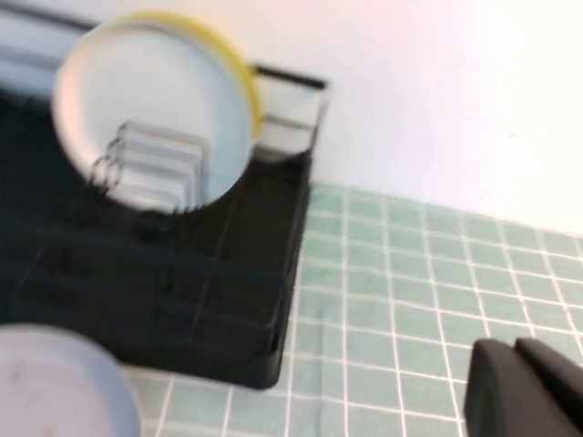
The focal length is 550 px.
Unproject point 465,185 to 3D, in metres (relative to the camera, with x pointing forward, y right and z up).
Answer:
(0.674, 0.220, 0.048)

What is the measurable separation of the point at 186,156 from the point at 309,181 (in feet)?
0.574

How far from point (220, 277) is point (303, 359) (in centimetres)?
11.5

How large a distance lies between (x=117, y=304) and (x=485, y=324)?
0.360m

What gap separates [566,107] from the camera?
1.946 feet

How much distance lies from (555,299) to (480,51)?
28.0 cm

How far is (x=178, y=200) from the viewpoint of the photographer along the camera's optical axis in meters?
0.594

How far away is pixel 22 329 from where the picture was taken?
452mm

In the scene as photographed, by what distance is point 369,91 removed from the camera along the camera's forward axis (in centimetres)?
60.9

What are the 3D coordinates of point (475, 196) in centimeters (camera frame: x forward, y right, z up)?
(68.4, 23.6, 3.5)

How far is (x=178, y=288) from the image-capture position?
1.710 feet

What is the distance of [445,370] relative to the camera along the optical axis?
51.0 cm

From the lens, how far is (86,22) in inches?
23.70

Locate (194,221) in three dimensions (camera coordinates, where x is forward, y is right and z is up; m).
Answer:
(0.591, -0.096, 0.003)

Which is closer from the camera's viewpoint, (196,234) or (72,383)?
(72,383)

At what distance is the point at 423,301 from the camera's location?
0.571m

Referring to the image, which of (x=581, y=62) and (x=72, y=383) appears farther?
(x=581, y=62)

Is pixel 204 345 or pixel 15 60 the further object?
pixel 15 60

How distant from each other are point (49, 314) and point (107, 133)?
20.6cm

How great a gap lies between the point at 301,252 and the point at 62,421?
28.4 centimetres

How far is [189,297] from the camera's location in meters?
0.515
